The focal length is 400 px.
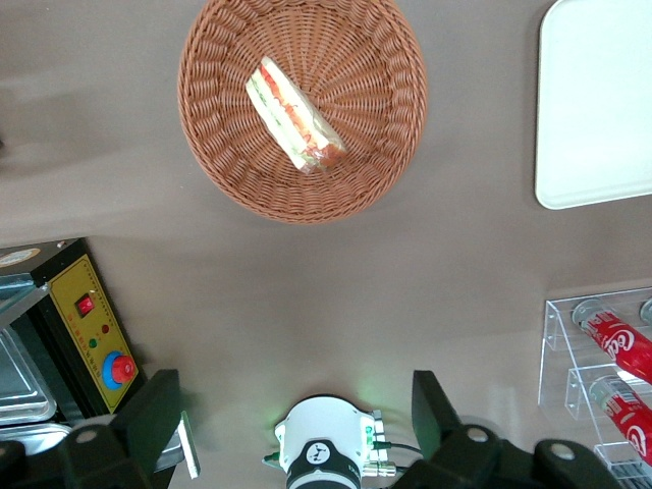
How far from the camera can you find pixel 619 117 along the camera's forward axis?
521 mm

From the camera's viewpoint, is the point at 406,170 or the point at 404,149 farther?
the point at 406,170

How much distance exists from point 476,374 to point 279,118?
1.814 ft

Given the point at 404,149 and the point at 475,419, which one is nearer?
the point at 404,149

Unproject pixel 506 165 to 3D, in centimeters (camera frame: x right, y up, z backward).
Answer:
(24.9, 11.8, -54.9)

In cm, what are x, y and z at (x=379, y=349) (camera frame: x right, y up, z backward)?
(8.7, -17.2, -68.1)

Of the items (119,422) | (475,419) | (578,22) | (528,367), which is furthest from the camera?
(475,419)

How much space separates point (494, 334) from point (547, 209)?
0.743 ft

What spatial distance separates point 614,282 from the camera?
24.57 inches

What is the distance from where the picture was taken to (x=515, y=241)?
1.957ft

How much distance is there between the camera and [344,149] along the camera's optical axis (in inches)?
19.17

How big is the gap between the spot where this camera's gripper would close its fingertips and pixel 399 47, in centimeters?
41.5

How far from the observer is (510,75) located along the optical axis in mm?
502

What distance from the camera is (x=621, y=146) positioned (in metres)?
0.536

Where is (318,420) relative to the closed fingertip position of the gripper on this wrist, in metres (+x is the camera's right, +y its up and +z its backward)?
(-0.006, -0.239, -0.511)

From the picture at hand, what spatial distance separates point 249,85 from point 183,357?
1.537ft

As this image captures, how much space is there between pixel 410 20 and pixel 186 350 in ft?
1.988

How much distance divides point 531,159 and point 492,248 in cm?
13.8

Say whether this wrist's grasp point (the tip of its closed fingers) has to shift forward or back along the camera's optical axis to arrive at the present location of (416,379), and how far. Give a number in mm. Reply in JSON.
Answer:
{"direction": "back", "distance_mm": 23}

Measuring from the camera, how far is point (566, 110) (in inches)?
20.36

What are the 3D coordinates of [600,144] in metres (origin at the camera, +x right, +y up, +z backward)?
(0.371, 0.144, -0.535)

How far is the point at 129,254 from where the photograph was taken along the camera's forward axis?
0.608m

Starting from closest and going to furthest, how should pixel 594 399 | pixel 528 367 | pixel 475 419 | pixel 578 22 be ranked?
pixel 578 22
pixel 594 399
pixel 528 367
pixel 475 419

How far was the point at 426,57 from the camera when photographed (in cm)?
49.4

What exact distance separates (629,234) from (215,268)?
0.631 m

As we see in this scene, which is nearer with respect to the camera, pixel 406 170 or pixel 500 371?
pixel 406 170

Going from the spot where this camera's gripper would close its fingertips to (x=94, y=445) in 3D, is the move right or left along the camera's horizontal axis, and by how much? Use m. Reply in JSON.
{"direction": "left", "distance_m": 0.048}
